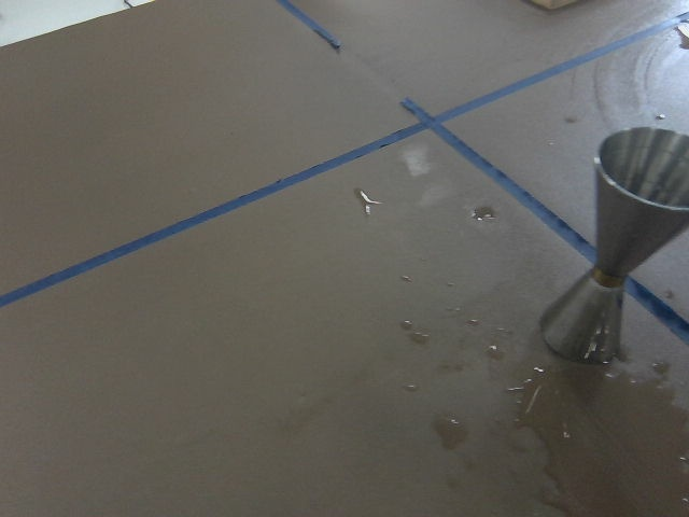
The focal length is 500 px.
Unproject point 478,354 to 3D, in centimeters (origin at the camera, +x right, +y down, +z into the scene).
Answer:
(7.2, 5.1, 27.2)

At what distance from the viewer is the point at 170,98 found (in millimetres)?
462

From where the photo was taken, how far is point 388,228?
33.6 centimetres

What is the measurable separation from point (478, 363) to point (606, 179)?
0.118 metres

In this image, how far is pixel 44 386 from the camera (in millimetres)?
282

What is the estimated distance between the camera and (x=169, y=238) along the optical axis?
13.69 inches

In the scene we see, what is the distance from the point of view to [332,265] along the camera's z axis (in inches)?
12.60

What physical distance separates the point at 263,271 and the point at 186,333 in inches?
2.36

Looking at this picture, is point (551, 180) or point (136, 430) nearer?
point (136, 430)

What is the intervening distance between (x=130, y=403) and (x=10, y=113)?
35.6 cm

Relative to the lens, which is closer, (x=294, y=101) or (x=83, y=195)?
(x=83, y=195)

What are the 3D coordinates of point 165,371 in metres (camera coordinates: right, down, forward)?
(-0.101, 0.062, 0.282)

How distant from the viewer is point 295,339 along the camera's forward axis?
0.944 feet

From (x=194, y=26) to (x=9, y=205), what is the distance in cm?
29.0

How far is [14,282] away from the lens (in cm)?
33.4

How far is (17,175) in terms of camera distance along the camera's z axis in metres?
0.409

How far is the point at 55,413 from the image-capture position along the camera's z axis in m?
0.271

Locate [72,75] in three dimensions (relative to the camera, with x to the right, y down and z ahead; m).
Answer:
(-0.276, -0.188, 0.505)

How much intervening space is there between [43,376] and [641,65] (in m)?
0.513

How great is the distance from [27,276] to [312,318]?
0.657 feet

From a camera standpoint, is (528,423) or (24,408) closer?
(528,423)

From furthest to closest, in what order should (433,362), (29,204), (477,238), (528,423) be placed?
(29,204), (477,238), (433,362), (528,423)

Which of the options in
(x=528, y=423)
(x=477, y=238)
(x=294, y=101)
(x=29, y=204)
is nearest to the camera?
(x=528, y=423)
